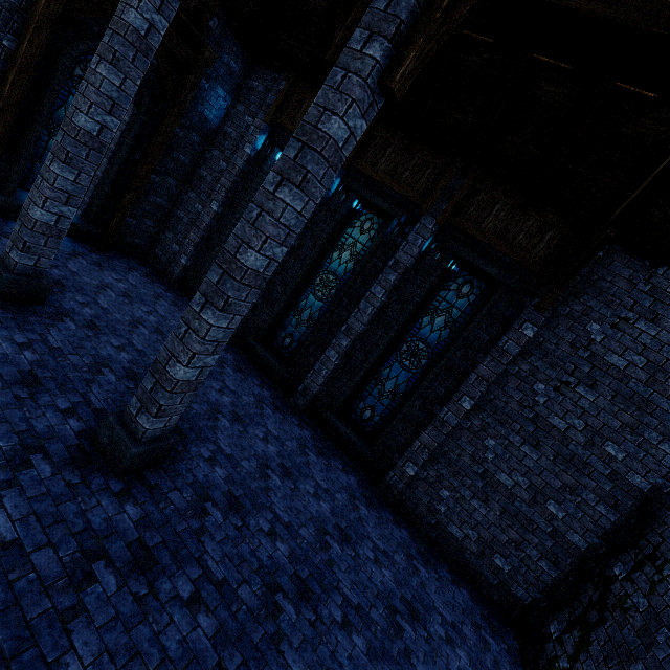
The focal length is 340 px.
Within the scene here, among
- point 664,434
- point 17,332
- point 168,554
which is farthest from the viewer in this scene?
point 664,434

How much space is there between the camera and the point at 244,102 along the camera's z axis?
10.1m

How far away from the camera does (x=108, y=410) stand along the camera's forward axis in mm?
5066

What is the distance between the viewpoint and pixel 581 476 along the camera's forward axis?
635cm

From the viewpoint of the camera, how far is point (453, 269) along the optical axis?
7.89 metres

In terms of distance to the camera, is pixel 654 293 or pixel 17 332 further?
pixel 654 293

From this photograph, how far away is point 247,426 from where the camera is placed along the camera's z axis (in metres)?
6.89

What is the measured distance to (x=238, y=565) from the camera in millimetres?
4246

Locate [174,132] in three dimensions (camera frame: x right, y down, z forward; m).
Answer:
(-4.63, -5.83, 9.65)

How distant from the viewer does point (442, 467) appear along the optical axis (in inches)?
288

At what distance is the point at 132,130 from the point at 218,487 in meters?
9.09

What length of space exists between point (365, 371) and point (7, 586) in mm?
6626

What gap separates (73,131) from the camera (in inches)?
201

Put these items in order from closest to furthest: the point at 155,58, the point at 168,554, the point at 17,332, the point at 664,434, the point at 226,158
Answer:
1. the point at 168,554
2. the point at 17,332
3. the point at 664,434
4. the point at 155,58
5. the point at 226,158

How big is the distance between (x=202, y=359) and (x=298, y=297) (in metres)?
5.52

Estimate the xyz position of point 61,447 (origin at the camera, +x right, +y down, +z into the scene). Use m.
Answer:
(-3.39, 1.39, 4.15)

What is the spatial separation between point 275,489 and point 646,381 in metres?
6.92

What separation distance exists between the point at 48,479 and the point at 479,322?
7601 mm

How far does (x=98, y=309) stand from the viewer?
721 cm

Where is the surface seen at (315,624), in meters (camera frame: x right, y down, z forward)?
(-0.24, 3.64, 4.21)

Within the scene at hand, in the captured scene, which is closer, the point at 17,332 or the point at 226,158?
the point at 17,332

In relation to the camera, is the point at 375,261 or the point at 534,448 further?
the point at 375,261

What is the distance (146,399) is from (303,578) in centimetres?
325
